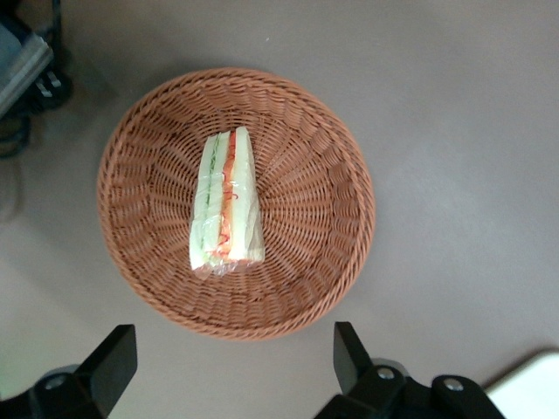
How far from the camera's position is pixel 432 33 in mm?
345

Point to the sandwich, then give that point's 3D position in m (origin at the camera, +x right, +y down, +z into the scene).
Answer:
[225,203], at (-0.051, -0.009, 0.311)

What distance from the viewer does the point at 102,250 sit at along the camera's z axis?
0.433 metres

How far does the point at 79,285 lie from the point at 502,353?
553 mm

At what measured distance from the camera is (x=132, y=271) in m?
0.382

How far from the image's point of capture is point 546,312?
0.406 m

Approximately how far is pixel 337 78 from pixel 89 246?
36.7cm

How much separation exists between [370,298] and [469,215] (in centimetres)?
15.1

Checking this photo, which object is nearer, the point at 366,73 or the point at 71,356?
the point at 366,73

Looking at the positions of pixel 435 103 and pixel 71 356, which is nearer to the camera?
pixel 435 103

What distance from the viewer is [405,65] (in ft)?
1.162

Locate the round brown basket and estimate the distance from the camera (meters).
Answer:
(325,148), 0.350 meters

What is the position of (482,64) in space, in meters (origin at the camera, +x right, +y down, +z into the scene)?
(0.208, -0.156, 0.349)

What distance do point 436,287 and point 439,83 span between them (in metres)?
0.235

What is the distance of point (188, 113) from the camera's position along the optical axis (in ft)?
1.154

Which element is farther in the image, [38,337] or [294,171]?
[38,337]

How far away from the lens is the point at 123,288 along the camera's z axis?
44.3 centimetres

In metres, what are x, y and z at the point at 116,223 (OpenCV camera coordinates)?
(-0.181, 0.011, 0.370)

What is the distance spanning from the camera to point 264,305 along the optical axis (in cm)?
41.1
